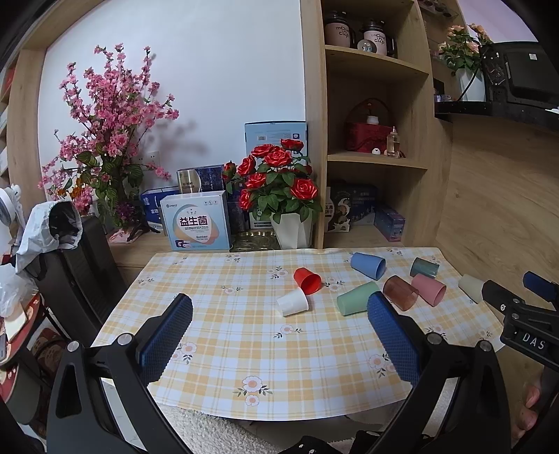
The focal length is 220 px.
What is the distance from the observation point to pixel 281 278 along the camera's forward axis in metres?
0.64

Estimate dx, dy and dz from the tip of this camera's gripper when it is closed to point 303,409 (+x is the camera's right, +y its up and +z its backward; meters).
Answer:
(0.044, -0.278, -0.152)

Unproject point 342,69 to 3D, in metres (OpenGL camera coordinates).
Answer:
(0.250, 0.628, -0.627)

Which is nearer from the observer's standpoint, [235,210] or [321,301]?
[321,301]

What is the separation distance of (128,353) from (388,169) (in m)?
1.10

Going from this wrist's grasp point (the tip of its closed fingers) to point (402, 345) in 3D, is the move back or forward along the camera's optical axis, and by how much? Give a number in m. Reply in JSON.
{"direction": "back", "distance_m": 0.061}

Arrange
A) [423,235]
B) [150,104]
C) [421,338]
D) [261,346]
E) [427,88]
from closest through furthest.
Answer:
[421,338], [261,346], [427,88], [423,235], [150,104]

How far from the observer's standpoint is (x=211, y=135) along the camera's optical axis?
908mm

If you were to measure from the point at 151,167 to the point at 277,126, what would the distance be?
62.7 centimetres

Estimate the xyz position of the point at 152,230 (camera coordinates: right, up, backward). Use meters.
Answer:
(-0.673, 0.010, -1.019)

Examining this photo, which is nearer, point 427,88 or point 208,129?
point 427,88

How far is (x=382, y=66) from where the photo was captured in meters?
0.52

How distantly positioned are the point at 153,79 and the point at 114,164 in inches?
18.82

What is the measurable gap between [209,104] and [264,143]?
341mm

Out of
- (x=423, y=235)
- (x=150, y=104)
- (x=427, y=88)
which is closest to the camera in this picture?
(x=427, y=88)

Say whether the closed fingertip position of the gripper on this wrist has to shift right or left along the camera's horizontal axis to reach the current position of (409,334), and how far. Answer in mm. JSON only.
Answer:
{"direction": "right", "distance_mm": 54}

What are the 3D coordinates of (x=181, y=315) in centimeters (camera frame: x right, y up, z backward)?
(-4.9, -4.2, -9.4)

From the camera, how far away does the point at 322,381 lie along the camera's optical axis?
33.5 cm

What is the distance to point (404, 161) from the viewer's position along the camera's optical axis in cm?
61.8

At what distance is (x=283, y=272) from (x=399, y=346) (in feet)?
1.96

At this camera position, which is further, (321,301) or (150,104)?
(150,104)

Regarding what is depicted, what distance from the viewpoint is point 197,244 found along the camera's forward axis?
0.84 meters

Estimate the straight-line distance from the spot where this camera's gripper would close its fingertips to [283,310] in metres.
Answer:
0.38

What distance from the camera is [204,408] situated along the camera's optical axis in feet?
0.90

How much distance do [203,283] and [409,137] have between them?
3.082ft

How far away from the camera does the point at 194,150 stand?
938mm

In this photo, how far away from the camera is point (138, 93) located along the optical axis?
734 mm
